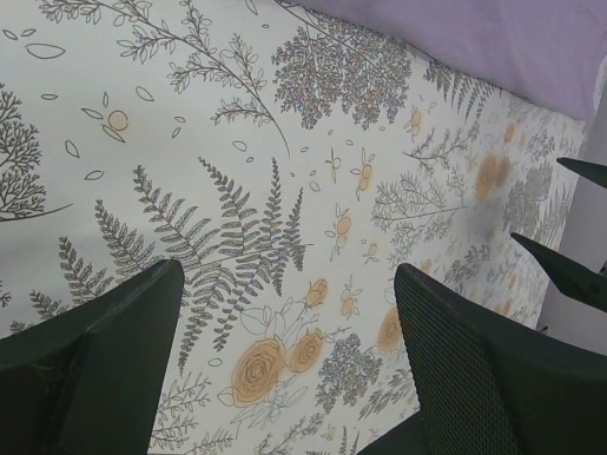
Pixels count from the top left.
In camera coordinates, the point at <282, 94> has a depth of 21.8 cm.
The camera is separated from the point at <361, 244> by 30.4 cm.
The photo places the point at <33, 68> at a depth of 13.8 cm.
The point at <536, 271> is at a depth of 66.4 cm.
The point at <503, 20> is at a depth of 33.2 cm.
